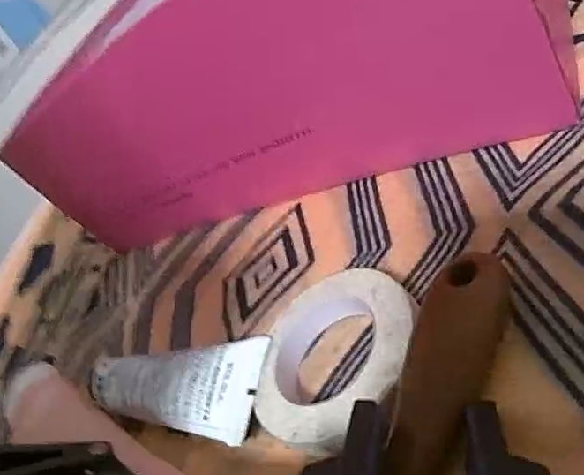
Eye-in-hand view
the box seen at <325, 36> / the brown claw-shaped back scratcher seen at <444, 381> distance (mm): 114
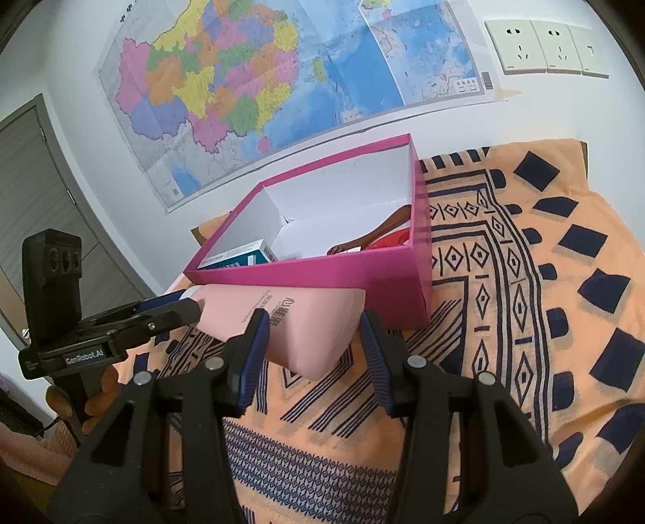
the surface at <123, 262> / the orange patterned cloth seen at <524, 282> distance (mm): 1655
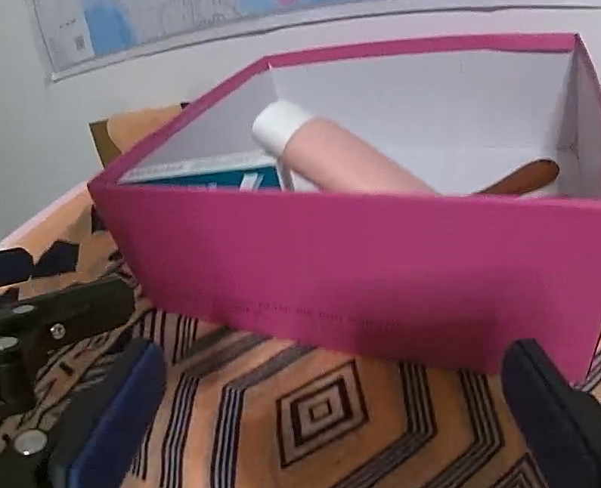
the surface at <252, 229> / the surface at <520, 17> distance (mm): 304
